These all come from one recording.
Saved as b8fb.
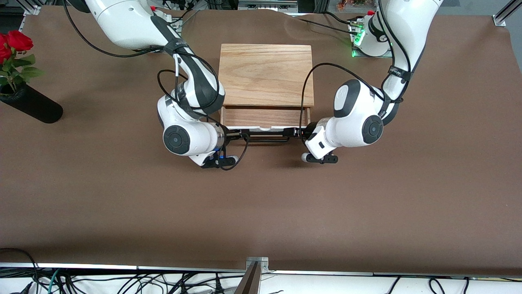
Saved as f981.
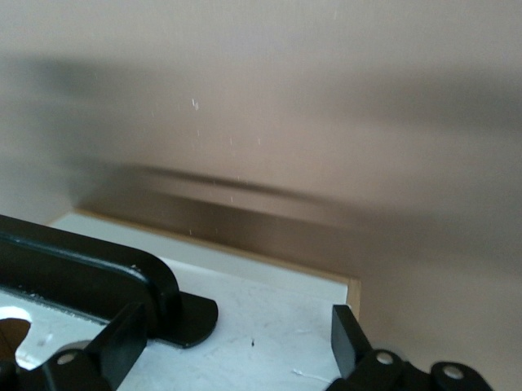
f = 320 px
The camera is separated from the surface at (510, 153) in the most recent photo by 210 mm.
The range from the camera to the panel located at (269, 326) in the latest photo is 201 mm.
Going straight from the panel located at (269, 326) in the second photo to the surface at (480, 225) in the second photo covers 177 mm.
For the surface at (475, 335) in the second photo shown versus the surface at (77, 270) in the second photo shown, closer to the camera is the surface at (77, 270) in the second photo shown.
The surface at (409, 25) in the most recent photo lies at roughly 194 mm from the camera.
